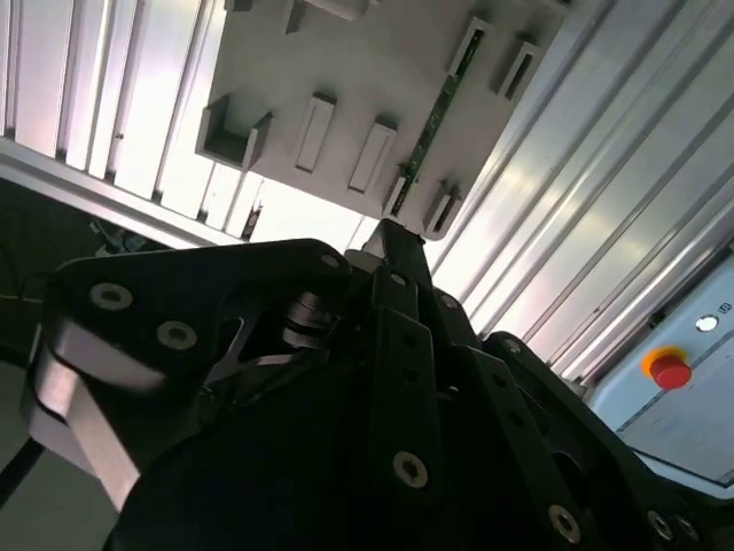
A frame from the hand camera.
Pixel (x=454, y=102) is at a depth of 320 millimeters.
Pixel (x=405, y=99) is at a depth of 321 millimeters.
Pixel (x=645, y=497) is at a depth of 85 millimeters.
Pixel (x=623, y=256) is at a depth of 386 millimeters.
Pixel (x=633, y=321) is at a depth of 420 millimeters.
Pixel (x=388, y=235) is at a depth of 158 millimeters.
